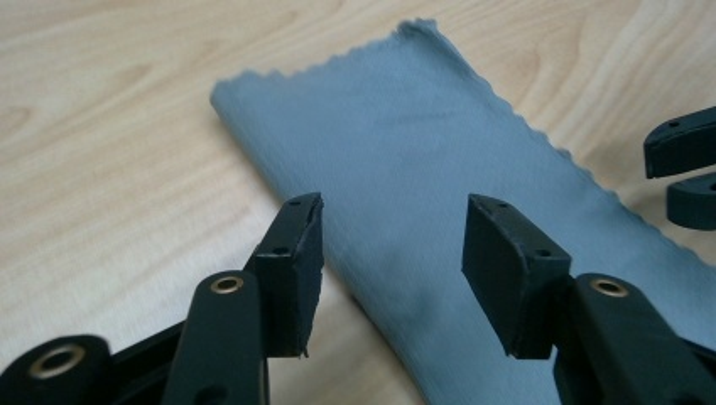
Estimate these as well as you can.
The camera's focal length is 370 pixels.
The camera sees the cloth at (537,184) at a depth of 15.9cm.
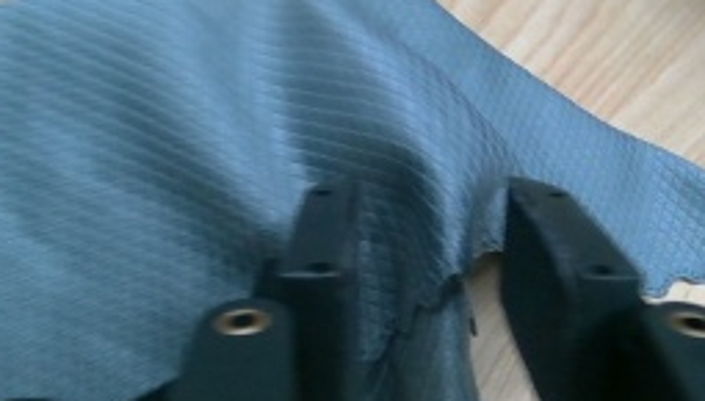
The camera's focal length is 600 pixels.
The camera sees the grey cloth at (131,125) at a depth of 10.7cm.
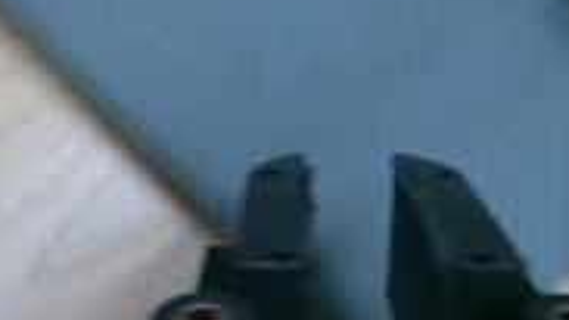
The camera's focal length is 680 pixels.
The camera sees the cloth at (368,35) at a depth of 14.8cm.
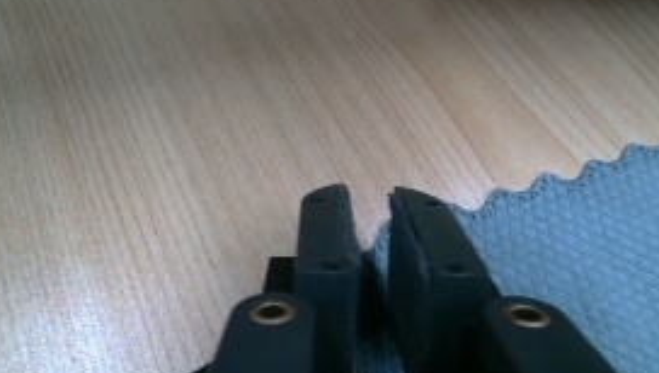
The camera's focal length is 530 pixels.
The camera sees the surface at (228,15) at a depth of 15.1cm.
